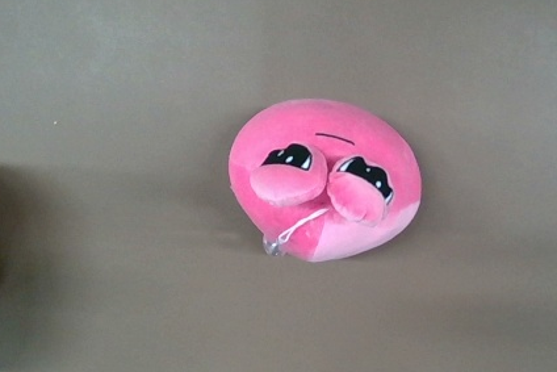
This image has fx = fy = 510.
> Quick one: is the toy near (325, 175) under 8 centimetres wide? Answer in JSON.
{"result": false}
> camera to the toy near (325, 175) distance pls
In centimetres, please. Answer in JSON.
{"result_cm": 39.7}
